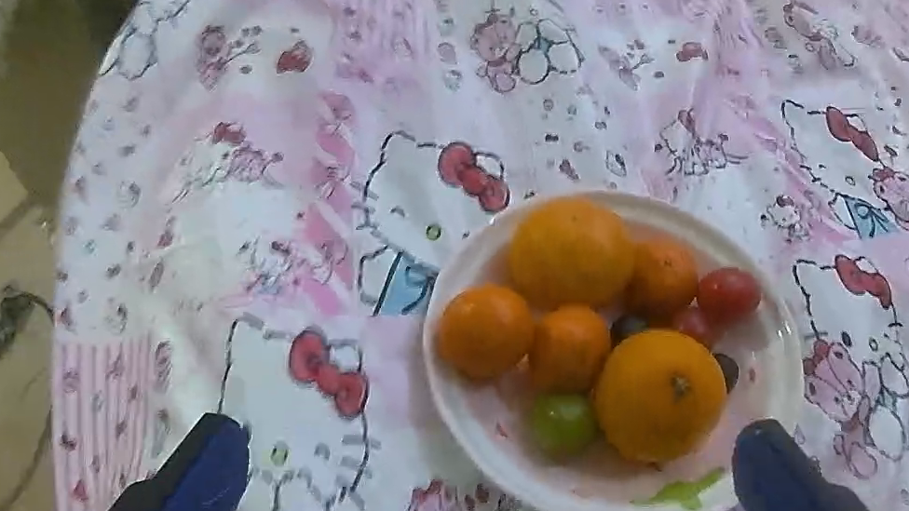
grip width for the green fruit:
3 cm
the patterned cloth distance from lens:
43 cm
